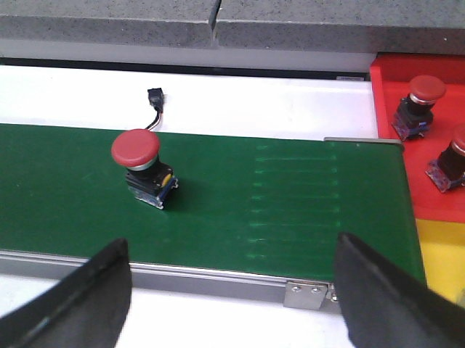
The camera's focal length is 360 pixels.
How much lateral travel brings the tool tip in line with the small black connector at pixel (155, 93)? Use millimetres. left 112
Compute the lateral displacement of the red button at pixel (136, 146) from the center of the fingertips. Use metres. left 0.080
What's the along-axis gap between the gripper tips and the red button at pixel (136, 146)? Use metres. 0.177
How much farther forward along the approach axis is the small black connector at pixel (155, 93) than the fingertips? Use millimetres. 415
